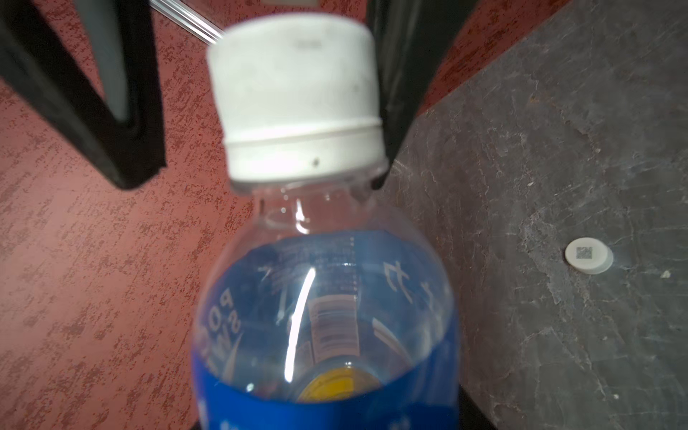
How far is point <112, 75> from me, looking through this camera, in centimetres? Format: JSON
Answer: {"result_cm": 6.5}
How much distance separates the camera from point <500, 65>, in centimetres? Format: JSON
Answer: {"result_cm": 42.8}
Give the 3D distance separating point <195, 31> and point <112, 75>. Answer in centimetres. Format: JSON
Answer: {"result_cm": 73.5}
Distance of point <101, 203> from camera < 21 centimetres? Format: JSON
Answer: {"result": false}
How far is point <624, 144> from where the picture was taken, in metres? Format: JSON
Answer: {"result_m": 0.240}
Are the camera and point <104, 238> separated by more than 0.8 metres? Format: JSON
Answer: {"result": false}
